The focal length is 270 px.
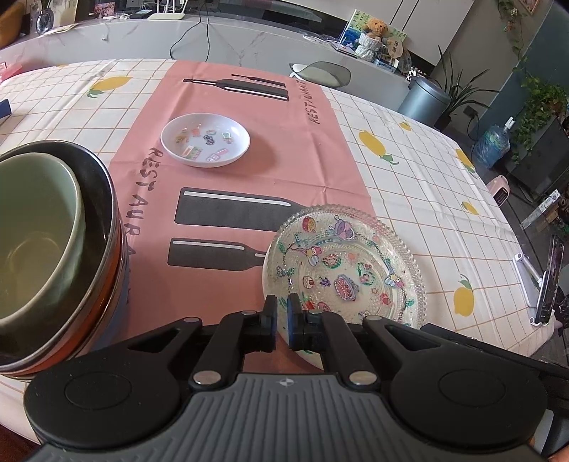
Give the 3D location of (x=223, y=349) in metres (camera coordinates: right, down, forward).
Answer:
(-0.019, 0.034, 0.074)

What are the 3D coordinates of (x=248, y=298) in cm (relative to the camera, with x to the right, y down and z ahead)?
(-2.7, 4.5, 18.8)

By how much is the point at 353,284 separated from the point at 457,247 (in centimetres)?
20.4

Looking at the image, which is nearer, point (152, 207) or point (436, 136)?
point (152, 207)

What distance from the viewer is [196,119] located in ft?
0.90

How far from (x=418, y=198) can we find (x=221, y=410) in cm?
36.9

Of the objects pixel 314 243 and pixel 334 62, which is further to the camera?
pixel 334 62

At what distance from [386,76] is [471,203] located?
1267 mm

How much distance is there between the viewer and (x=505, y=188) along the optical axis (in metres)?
1.15

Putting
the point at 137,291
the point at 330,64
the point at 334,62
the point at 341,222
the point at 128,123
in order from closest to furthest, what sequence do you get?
the point at 137,291, the point at 341,222, the point at 128,123, the point at 330,64, the point at 334,62

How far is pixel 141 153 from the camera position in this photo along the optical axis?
0.770 feet

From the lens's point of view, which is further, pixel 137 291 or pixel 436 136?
pixel 436 136

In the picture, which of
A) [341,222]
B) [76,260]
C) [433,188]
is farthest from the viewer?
[433,188]

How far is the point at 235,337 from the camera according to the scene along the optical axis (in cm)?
8.2

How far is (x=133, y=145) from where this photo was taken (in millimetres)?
238

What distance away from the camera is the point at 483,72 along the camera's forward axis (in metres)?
1.23

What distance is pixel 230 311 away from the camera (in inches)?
7.03

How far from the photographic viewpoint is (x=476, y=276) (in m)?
0.29

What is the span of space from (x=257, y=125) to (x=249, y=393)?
32.1 cm

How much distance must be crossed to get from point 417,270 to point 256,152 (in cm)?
21.0

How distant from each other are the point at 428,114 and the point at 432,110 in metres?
0.04

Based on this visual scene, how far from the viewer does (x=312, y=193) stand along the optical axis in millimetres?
272

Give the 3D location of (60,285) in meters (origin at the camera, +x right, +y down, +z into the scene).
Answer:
(-0.090, 0.019, 0.076)
